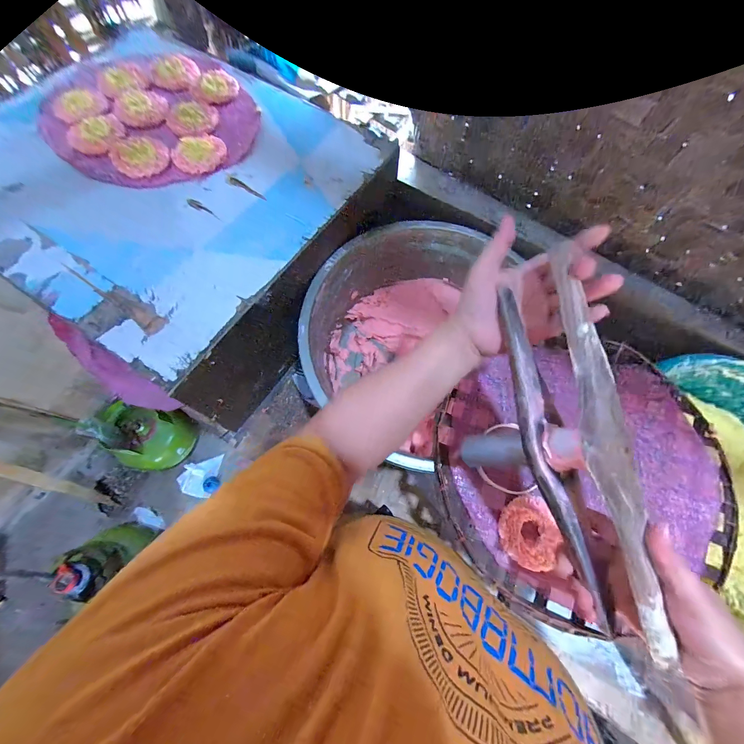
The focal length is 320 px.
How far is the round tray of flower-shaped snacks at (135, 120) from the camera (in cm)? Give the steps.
Edges: (40, 134), (258, 109)
Real span ≈ 34.9 cm
Apparent span = √((258 - 40)² + (134 - 109)²) = 219 px
Distance from the camera = focal length × real span / apparent span = 320 × 34.9 / 219 = 51.0 cm
